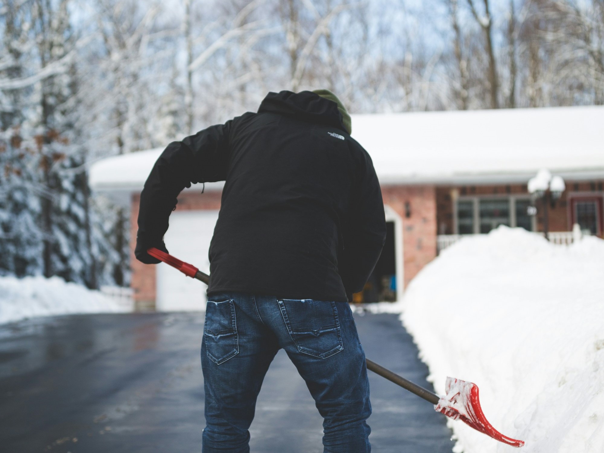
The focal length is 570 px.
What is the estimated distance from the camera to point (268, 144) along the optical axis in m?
2.13

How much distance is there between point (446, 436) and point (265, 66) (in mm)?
21861

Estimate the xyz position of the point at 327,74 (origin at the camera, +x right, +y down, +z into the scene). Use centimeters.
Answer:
(109, -645, 2444)

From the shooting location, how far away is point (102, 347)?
21.3 ft

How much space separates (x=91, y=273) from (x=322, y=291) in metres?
21.6

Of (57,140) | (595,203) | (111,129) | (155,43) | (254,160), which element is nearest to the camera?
(254,160)

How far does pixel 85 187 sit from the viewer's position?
22204mm

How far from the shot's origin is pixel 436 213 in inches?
579

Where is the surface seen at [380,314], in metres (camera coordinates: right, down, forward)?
(1.29, 1.46, 9.53)

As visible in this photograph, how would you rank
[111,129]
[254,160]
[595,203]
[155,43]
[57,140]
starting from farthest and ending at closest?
[155,43]
[111,129]
[595,203]
[57,140]
[254,160]

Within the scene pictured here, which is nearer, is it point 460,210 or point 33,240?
point 460,210

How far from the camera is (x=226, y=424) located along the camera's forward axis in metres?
2.02

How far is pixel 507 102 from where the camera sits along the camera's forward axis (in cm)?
2777

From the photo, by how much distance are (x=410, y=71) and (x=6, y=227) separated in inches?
725

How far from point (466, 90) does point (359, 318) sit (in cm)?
2033

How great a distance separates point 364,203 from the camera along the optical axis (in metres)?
2.28

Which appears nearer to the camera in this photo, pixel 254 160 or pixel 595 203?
pixel 254 160

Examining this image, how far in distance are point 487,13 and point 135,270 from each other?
1673 centimetres

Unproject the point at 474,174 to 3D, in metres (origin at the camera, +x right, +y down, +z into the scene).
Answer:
(3.71, -1.12, 12.40)

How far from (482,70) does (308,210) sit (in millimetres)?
27178

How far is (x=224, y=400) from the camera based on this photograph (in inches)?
79.7

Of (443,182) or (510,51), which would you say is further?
(510,51)

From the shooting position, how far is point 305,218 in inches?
80.1
